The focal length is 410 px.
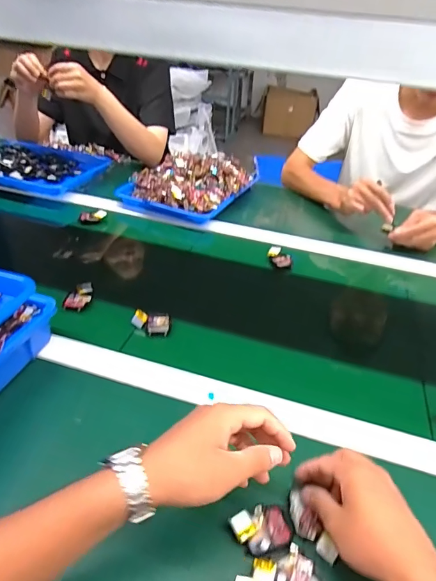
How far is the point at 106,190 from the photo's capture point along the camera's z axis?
1.023m

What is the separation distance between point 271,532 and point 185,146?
1.492 m

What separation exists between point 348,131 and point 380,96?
10.3 cm

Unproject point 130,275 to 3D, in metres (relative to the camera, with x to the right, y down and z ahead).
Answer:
(-0.310, -0.053, 1.440)

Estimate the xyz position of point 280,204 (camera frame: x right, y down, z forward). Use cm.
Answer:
(14.6, -20.2, 96.0)

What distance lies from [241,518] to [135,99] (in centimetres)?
108.2

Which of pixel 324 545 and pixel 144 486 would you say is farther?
pixel 324 545

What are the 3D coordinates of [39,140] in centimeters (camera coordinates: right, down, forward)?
(-50.6, -42.7, 115.8)

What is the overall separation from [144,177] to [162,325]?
452 mm

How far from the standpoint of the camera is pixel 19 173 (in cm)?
93.2

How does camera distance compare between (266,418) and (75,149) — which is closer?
(266,418)

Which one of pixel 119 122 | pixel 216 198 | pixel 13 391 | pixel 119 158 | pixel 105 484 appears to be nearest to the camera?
pixel 105 484

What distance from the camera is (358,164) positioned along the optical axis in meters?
1.064

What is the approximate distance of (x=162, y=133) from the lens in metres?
1.096

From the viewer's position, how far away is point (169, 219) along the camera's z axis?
85.7 centimetres

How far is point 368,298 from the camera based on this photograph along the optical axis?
1.163 metres

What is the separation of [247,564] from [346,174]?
0.987 meters

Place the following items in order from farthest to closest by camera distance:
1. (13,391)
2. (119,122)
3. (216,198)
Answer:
(119,122) > (216,198) > (13,391)

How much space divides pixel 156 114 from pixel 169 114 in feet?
0.144

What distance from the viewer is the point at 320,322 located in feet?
4.039

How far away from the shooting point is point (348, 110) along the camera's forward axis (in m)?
0.999

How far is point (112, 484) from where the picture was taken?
29.2cm

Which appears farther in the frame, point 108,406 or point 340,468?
point 108,406
